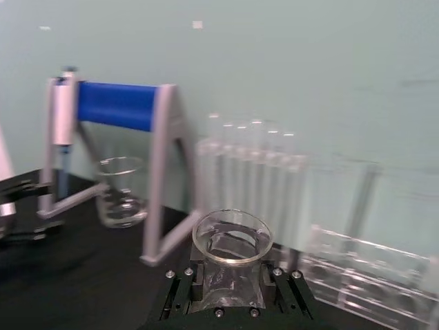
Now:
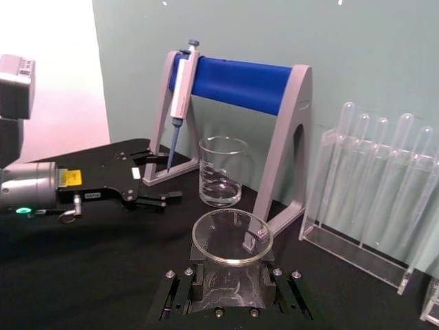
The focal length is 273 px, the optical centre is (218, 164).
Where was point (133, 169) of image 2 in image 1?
[5, 205]
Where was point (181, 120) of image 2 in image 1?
[68, 146]
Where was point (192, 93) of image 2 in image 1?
[79, 118]
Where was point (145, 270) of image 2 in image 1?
[34, 310]
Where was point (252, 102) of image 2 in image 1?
[131, 121]
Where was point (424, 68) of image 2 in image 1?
[267, 79]
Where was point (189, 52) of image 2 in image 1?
[65, 78]
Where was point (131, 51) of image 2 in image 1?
[18, 78]
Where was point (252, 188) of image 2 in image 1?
hidden
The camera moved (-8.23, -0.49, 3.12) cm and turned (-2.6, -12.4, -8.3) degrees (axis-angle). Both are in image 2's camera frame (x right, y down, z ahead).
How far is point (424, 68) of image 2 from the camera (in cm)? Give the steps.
Same point in image 1: (267, 79)
Lens distortion: small
With the camera's turn undone = (267, 79) rotated by (2.6, 12.4, 8.3) degrees = (347, 72)
Shift in x = 347 - 424 = -77 px
Pixels from centre = 347 - 218 = 129 px
Depth = (focal length * move right - pixels from centre * move ahead) / shift = (273 * (-8.23) - 129 * 3.12) / (-77) = (-2246.79 - 402.48) / (-77) = -2649.27 / (-77) = 34.4 cm
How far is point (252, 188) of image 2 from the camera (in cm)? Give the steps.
Same point in image 1: hidden, so can't triangulate
Depth by eye ~ 60.3 cm
